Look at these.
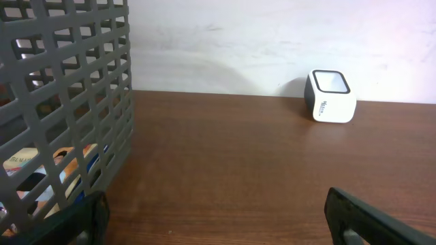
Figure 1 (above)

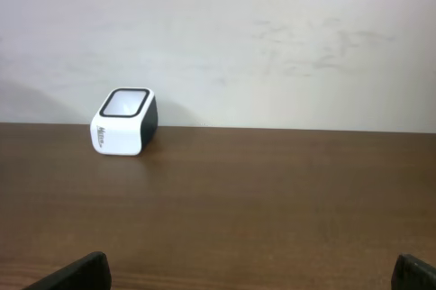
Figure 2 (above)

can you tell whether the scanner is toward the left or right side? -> left
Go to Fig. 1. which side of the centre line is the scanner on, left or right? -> right
